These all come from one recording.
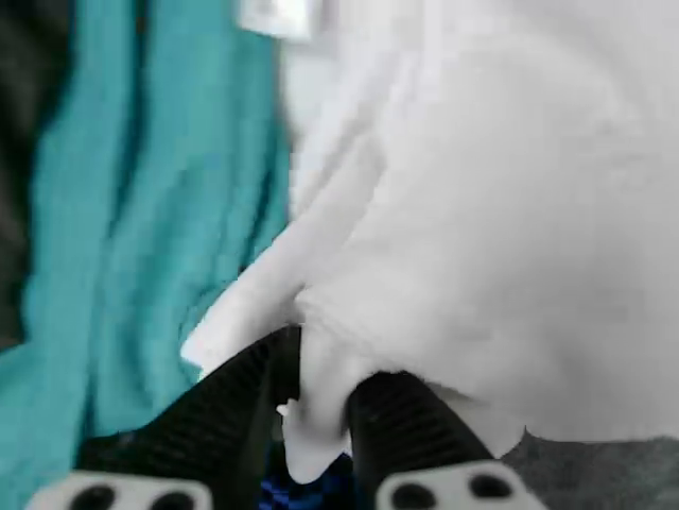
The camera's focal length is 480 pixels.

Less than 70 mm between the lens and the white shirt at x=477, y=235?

No.

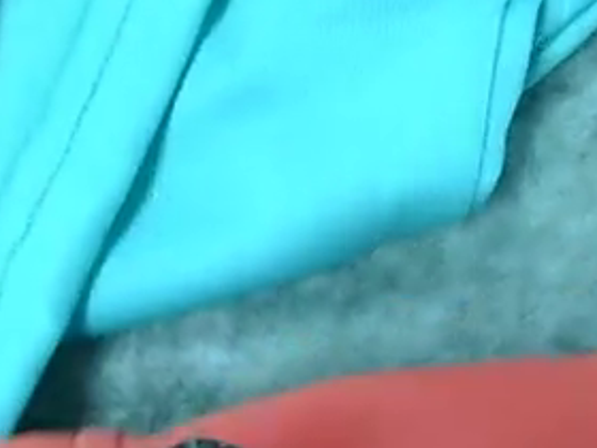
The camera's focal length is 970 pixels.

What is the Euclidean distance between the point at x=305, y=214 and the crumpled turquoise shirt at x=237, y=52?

Around 27 mm.

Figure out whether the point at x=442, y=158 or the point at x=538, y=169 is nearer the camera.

The point at x=442, y=158.

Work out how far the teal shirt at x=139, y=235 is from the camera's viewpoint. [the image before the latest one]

Roughly 149 mm from the viewpoint.

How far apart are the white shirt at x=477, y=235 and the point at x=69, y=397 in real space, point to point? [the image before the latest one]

~143 mm

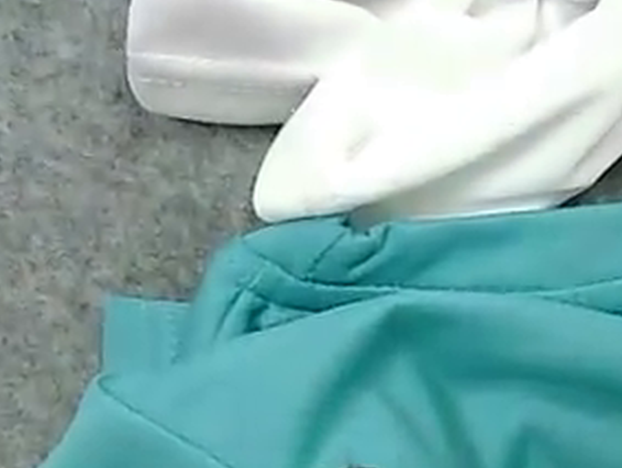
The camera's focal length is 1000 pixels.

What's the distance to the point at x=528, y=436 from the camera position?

200 mm.

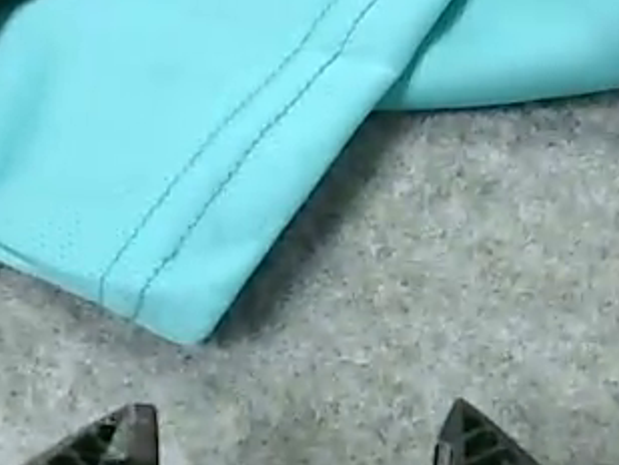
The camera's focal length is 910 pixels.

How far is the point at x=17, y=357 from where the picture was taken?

That's 157 mm.

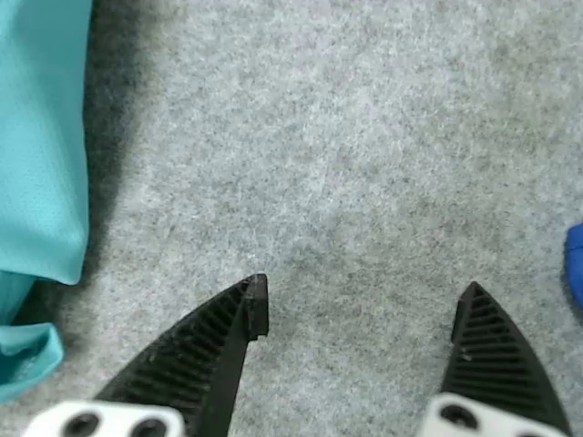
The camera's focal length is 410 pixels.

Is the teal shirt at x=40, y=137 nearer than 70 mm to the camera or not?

No.

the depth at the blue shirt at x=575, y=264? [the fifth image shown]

The depth is 138 mm.

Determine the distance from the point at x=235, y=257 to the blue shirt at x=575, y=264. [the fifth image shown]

I get 113 mm.

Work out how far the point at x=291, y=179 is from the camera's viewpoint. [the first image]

I'd estimate 140 mm.

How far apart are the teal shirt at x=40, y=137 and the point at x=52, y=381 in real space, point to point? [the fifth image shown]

Looks like 83 mm.

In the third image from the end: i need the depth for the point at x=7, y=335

The camera is 224 mm from the point at x=7, y=335.

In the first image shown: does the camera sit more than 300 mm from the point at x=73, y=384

No.

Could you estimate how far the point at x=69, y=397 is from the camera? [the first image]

About 163 mm.

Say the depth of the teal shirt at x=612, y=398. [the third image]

About 197 mm from the camera.

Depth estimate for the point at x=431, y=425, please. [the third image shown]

194 mm or so.

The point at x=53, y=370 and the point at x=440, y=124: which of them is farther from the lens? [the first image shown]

Farther: the point at x=53, y=370

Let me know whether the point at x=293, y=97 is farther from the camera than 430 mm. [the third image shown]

No.

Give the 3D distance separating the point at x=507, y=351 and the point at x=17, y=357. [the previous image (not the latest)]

Roughly 86 mm.

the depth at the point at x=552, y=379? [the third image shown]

Roughly 198 mm from the viewpoint.

